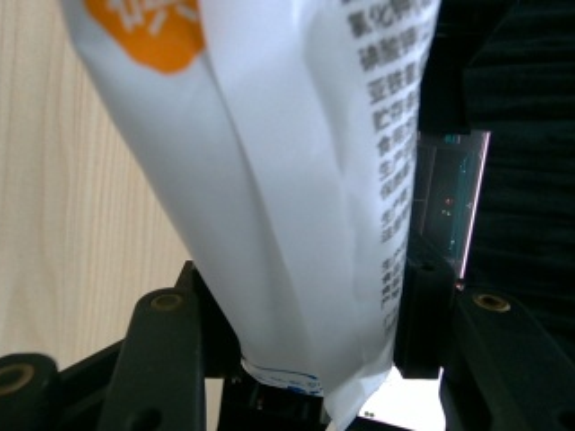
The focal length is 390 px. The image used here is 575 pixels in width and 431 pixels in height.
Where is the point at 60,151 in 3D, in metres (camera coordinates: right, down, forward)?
(-0.122, -0.034, 0.202)

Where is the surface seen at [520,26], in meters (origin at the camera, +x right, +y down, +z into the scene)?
(1.342, -1.098, 2.304)

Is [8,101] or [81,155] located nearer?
[8,101]

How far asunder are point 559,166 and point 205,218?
2.817 meters

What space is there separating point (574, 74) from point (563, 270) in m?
1.141

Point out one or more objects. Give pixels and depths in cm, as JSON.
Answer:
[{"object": "pouch", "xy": [286, 178], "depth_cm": 5.4}]

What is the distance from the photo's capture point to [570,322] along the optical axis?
95.38 inches

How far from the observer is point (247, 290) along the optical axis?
0.220 feet

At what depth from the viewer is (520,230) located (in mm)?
2402

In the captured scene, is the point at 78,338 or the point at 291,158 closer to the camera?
the point at 291,158

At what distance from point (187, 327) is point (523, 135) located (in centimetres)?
273.0

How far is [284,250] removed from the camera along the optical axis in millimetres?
60

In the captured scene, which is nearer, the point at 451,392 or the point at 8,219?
the point at 451,392

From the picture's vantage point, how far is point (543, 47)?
2311 mm

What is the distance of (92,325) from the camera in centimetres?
24.9

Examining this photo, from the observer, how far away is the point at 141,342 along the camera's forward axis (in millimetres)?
63

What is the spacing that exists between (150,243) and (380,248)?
27.0cm

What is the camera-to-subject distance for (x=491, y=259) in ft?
7.999
